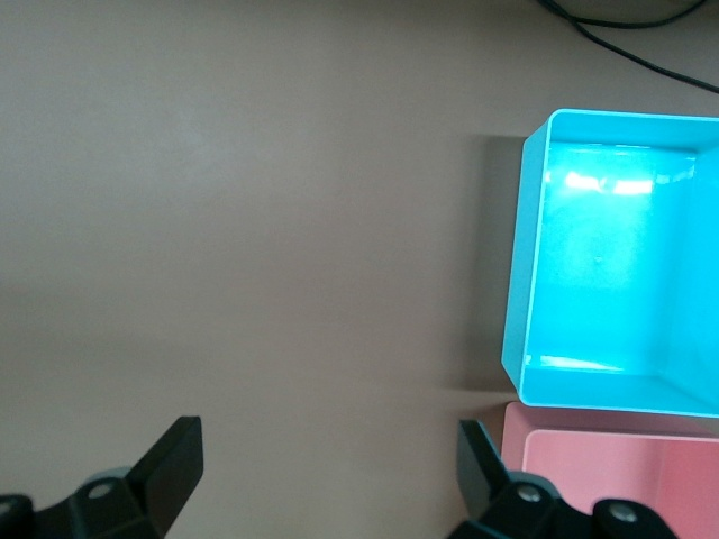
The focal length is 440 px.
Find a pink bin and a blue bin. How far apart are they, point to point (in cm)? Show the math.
Pink bin: pixel (657, 460), depth ≈ 58.6 cm
Blue bin: pixel (612, 326), depth ≈ 56.8 cm
Gap in the image plane ≈ 19.9 cm
Depth gap = 58.6 - 56.8 = 1.8 cm
Straight-line distance = sqrt(gap in the image plane^2 + depth gap^2) = sqrt(19.9^2 + 1.8^2) = 20.0 cm
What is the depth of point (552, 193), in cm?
55.1
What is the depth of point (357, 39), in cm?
53.1
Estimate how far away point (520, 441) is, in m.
0.51
